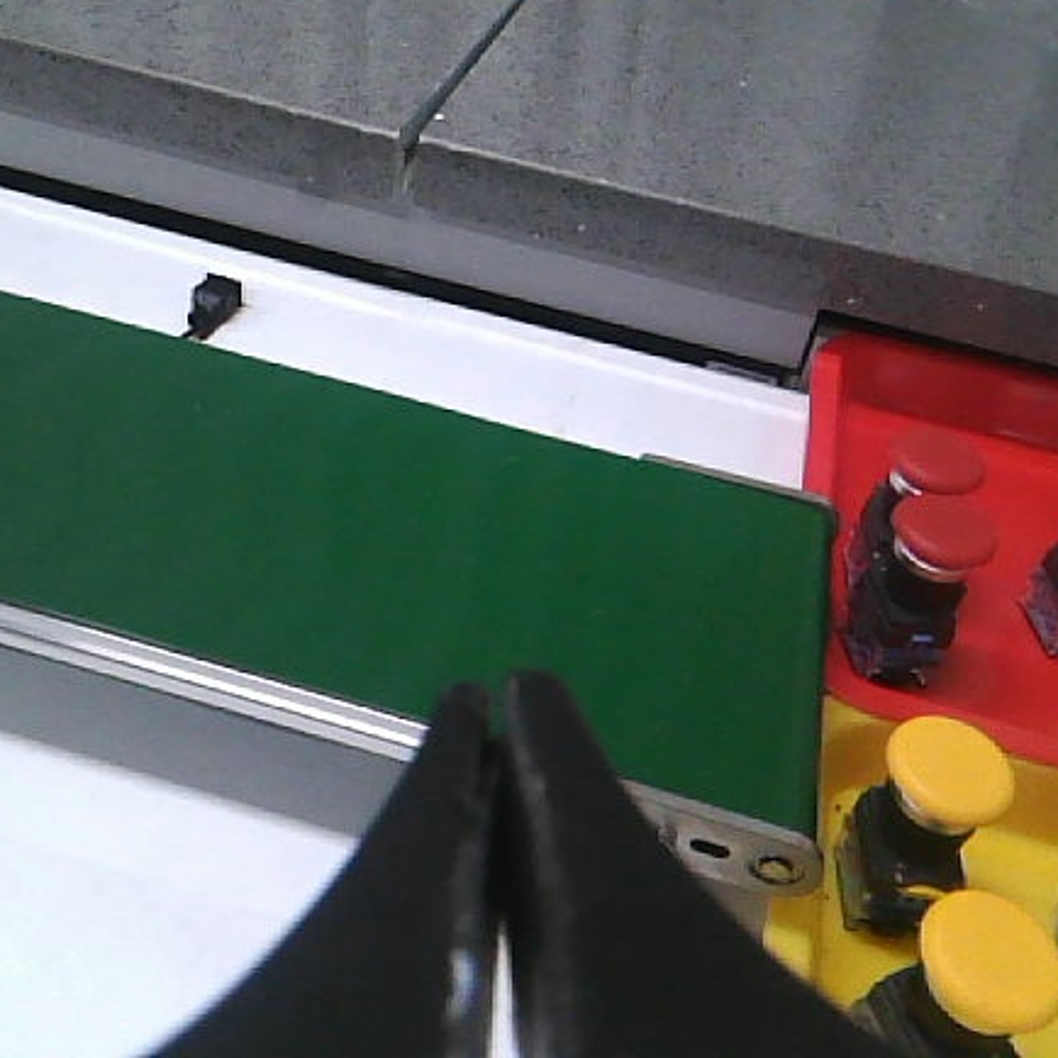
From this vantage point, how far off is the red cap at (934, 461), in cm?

47.4 cm

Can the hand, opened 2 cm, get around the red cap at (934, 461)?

no

